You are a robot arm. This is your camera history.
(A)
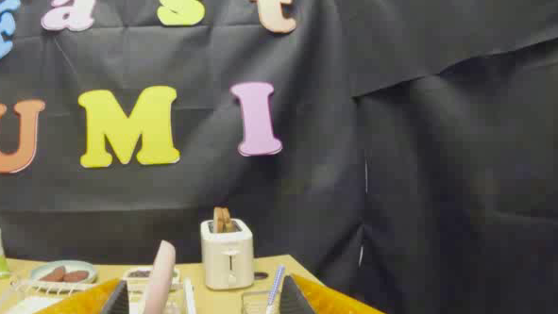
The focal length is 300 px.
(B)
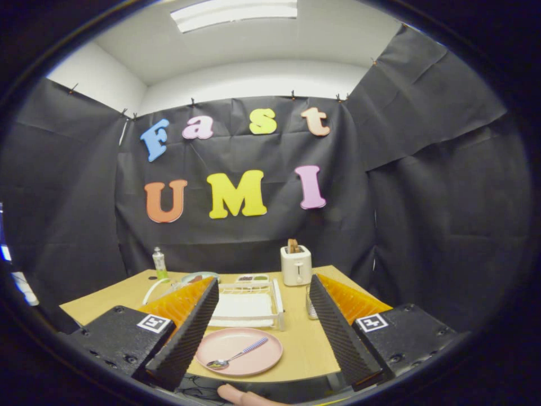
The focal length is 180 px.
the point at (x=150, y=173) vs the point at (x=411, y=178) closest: the point at (x=411, y=178)
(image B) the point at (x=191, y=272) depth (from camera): 99.3 cm
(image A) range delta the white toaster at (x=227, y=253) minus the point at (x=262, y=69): -44.3 cm
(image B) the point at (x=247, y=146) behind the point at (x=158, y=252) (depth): 37.8 cm
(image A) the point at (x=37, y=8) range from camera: 80.0 cm
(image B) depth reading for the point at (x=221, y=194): 107.8 cm
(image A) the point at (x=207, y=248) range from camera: 68.9 cm
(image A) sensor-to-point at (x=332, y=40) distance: 124.0 cm
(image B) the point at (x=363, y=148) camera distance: 114.0 cm
